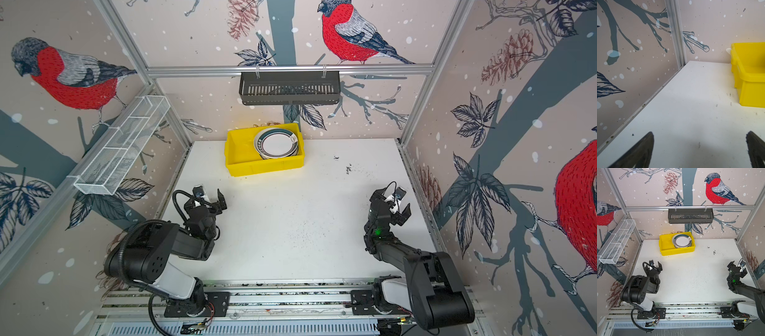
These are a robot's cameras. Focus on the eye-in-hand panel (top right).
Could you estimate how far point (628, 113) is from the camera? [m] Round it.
0.35 meters.

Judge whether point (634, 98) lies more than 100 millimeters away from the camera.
Yes.

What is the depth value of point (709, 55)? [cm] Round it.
47 centimeters.

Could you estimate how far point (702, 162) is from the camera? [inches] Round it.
6 inches.

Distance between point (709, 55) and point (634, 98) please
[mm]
374 millimeters.

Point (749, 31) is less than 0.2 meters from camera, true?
No.

